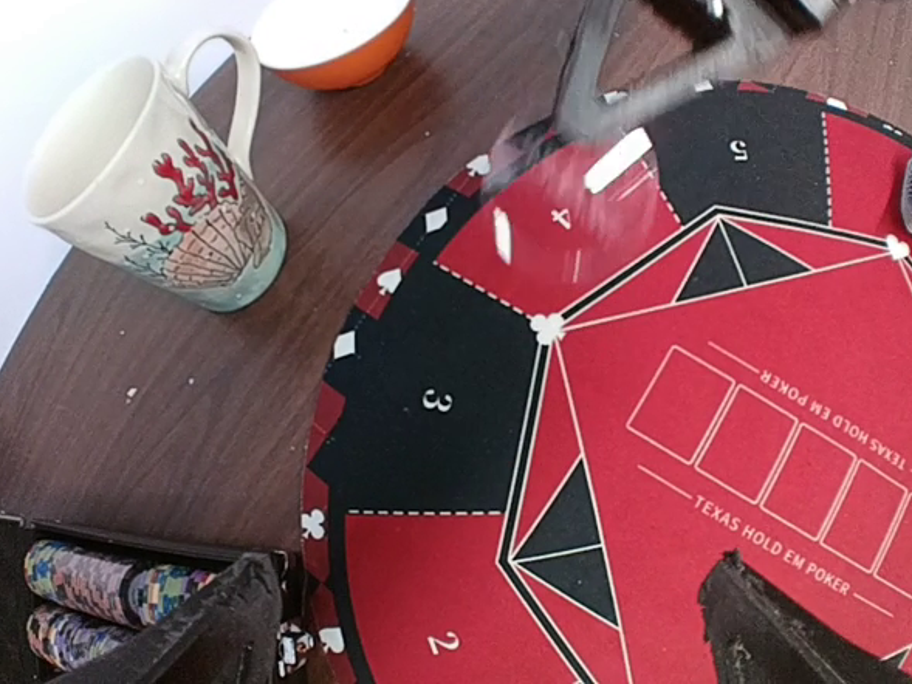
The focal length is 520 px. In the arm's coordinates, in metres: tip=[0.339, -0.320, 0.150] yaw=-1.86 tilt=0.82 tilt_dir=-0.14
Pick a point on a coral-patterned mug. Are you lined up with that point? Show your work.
Coral-patterned mug: at (135, 181)
Where the gripper would land if lowered straight down: (541, 553)
Gap right in the picture: about -0.146 m
Gap up in the picture: about 0.132 m
Picture right, in the arm's axes = (cos(yaw), sin(yaw)) = (cos(-1.86), sin(-1.86)) = (-0.285, -0.958)
Picture up, in the arm's axes = (-sin(yaw), cos(yaw)) = (0.958, -0.285)
Move = gap right * picture right + gap up * picture up = -0.146 * (-0.285, -0.958) + 0.132 * (0.958, -0.285) = (0.168, 0.102) m
Goal = tip + move = (0.339, -0.320) + (0.168, 0.102) = (0.507, -0.218) m
Distance to move = sqrt(0.168^2 + 0.102^2) = 0.197 m
Lined up (within 0.02 m)? 0.197 >= 0.02, so no
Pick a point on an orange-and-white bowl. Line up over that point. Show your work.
Orange-and-white bowl: at (335, 27)
Where the gripper would land if lowered straight down: (541, 553)
Gap right in the picture: about -0.130 m
Gap up in the picture: about 0.339 m
Picture right, in the arm's axes = (cos(yaw), sin(yaw)) = (cos(-1.86), sin(-1.86)) = (-0.285, -0.958)
Picture up, in the arm's axes = (-sin(yaw), cos(yaw)) = (0.958, -0.285)
Move = gap right * picture right + gap up * picture up = -0.130 * (-0.285, -0.958) + 0.339 * (0.958, -0.285) = (0.362, 0.028) m
Goal = tip + move = (0.339, -0.320) + (0.362, 0.028) = (0.701, -0.292) m
Distance to move = sqrt(0.362^2 + 0.028^2) = 0.363 m
Lined up before the move (within 0.02 m)? 0.363 >= 0.02, so no
